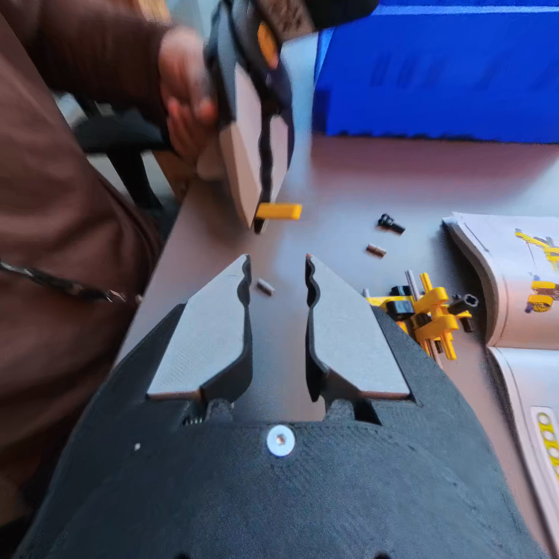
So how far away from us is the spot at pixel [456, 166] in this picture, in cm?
~24.7 centimetres
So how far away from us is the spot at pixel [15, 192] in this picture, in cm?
~18.7 centimetres
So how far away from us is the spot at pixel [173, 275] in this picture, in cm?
~19.9 centimetres
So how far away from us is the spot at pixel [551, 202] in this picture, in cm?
~21.9 centimetres
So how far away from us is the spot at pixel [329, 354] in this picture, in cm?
~7.4 centimetres
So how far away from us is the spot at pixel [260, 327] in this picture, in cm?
~17.6 centimetres
